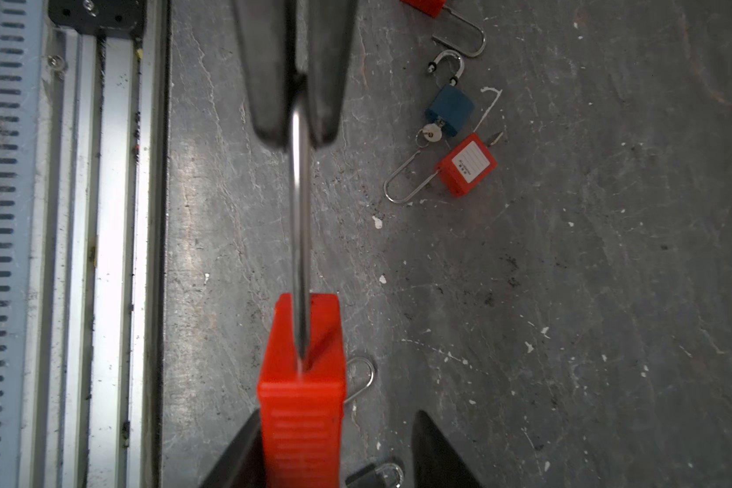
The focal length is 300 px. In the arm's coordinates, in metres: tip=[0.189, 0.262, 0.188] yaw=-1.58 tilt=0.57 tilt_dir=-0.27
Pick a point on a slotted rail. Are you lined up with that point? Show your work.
Slotted rail: at (7, 265)
Spot straight below the gripper: (337, 424)
Offset right in the image ≈ -0.241 m
Offset up in the image ≈ 0.054 m
Image right, in the arm's axes = (cos(yaw), sin(yaw)) = (cos(-1.58), sin(-1.58)) = (-0.009, -1.000)
Image up, in the arm's axes = (-sin(yaw), cos(yaw)) = (1.000, -0.009)
Move = offset right × image right + offset up × image up = -0.241 × (-0.009, -1.000) + 0.054 × (1.000, -0.009) = (0.056, 0.241) m
Goal = tip + move = (0.189, 0.262) + (0.056, 0.241) = (0.245, 0.503) m
Length of the move = √(0.056² + 0.241²) = 0.247 m
Lined up (within 0.02 m)? 0.247 ≥ 0.02, so no
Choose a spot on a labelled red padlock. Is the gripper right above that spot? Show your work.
Labelled red padlock: at (467, 165)
Spot straight below the gripper: (337, 424)
Offset right in the image ≈ 0.151 m
Offset up in the image ≈ 0.144 m
Image right, in the arm's axes = (cos(yaw), sin(yaw)) = (cos(-1.58), sin(-1.58)) = (-0.009, -1.000)
Image up, in the arm's axes = (-sin(yaw), cos(yaw)) = (1.000, -0.009)
Move = offset right × image right + offset up × image up = 0.151 × (-0.009, -1.000) + 0.144 × (1.000, -0.009) = (0.143, -0.152) m
Goal = tip + move = (0.189, 0.262) + (0.143, -0.152) = (0.332, 0.110) m
Length of the move = √(0.143² + (-0.152)²) = 0.209 m
Lined up (within 0.02 m)? 0.209 ≥ 0.02, so no
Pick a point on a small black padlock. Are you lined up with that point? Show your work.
Small black padlock: at (373, 485)
Spot straight below the gripper: (337, 424)
Offset right in the image ≈ 0.060 m
Offset up in the image ≈ -0.128 m
Image right, in the arm's axes = (cos(yaw), sin(yaw)) = (cos(-1.58), sin(-1.58)) = (-0.009, -1.000)
Image up, in the arm's axes = (-sin(yaw), cos(yaw)) = (1.000, -0.009)
Move = offset right × image right + offset up × image up = 0.060 × (-0.009, -1.000) + (-0.128) × (1.000, -0.009) = (-0.129, -0.059) m
Goal = tip + move = (0.189, 0.262) + (-0.129, -0.059) = (0.060, 0.203) m
Length of the move = √((-0.129)² + (-0.059)²) = 0.142 m
Lined up (within 0.02 m)? 0.142 ≥ 0.02, so no
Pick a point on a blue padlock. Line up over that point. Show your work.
Blue padlock: at (449, 108)
Spot straight below the gripper: (337, 424)
Offset right in the image ≈ 0.137 m
Offset up in the image ≈ 0.200 m
Image right, in the arm's axes = (cos(yaw), sin(yaw)) = (cos(-1.58), sin(-1.58)) = (-0.009, -1.000)
Image up, in the arm's axes = (-sin(yaw), cos(yaw)) = (1.000, -0.009)
Move = offset right × image right + offset up × image up = 0.137 × (-0.009, -1.000) + 0.200 × (1.000, -0.009) = (0.199, -0.139) m
Goal = tip + move = (0.189, 0.262) + (0.199, -0.139) = (0.388, 0.123) m
Length of the move = √(0.199² + (-0.139)²) = 0.243 m
Lined up before moving (within 0.02 m)? 0.243 ≥ 0.02, so no
